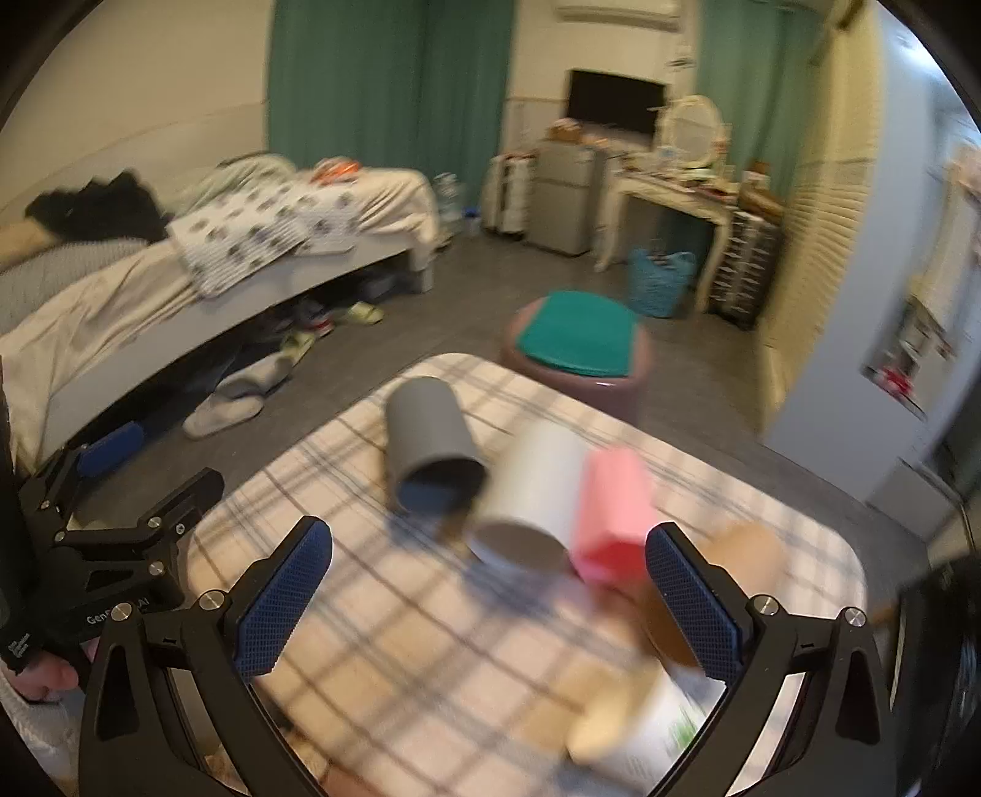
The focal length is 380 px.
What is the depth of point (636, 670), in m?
0.20
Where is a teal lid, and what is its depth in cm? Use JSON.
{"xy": [576, 343], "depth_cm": 60.3}
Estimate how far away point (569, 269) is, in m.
2.28
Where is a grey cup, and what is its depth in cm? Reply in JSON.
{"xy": [432, 447], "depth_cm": 25.3}
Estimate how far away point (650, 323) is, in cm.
182.5
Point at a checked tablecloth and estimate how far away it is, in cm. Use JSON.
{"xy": [381, 620], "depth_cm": 22.1}
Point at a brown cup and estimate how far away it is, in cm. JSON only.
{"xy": [744, 545], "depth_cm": 19.6}
